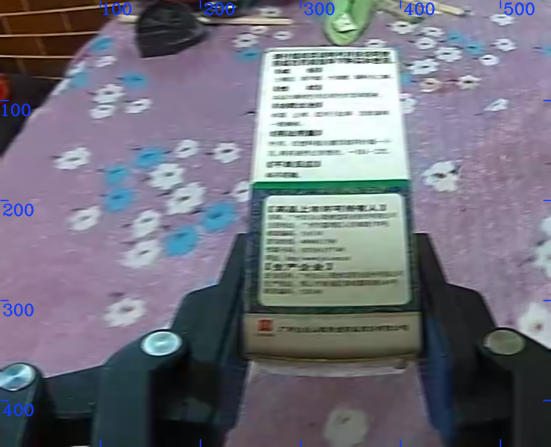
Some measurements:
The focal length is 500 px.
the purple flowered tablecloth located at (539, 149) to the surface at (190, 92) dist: 27.2 centimetres
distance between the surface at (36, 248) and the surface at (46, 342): 7.2 centimetres
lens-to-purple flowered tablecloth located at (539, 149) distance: 29.1 centimetres
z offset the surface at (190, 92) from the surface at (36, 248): 10.3 centimetres
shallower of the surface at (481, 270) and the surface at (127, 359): The surface at (127, 359)
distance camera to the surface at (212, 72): 41.0 centimetres
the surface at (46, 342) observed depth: 24.5 centimetres
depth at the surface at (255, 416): 20.9 centimetres
